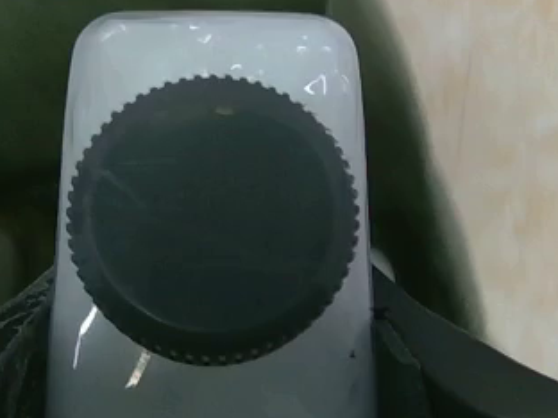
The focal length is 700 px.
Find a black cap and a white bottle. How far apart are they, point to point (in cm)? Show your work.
Black cap: at (213, 211), depth ~ 8.7 cm
White bottle: at (213, 370), depth ~ 9.6 cm
Offset across the image ~ 2.3 cm
Depth offset = 9.6 - 8.7 = 0.9 cm
Total distance = sqrt(offset across the image**2 + depth offset**2) = sqrt(2.3**2 + 0.9**2) = 2.5 cm
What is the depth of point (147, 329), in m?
0.086
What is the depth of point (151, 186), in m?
0.087
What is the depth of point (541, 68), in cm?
46.4
